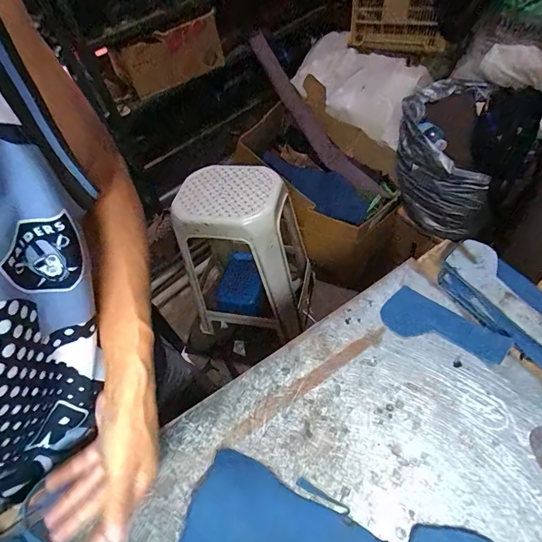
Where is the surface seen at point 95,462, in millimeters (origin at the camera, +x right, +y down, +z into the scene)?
(-173, 189, 356)

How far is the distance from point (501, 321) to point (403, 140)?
957 millimetres

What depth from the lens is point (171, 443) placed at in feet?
1.294

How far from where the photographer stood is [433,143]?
1.140 m

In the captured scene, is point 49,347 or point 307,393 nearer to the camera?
point 49,347

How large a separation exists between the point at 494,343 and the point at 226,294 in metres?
1.196

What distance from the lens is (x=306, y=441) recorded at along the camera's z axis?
0.388 meters

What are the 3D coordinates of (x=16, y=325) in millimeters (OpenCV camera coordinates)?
(-187, 40, 266)

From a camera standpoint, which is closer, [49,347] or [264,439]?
[49,347]

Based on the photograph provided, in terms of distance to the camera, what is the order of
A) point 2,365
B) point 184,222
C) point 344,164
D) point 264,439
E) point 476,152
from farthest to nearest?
point 344,164 → point 476,152 → point 184,222 → point 264,439 → point 2,365

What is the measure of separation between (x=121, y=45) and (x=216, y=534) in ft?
4.585

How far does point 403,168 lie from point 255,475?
1186 mm

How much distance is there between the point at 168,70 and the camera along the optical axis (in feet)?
4.324

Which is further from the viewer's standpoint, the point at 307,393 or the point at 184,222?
the point at 184,222

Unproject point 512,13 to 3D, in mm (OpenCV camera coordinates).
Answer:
(715, -762, 1072)

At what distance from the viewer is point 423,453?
0.372 m

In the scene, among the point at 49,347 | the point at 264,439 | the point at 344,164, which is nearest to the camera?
the point at 49,347

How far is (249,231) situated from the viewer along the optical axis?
1020 mm

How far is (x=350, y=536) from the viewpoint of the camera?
33.7 cm

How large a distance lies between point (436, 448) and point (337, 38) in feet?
5.231

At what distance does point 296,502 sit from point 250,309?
1.156 m

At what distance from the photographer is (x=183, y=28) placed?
124.5 cm

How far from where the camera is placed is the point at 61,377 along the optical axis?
13.85 inches
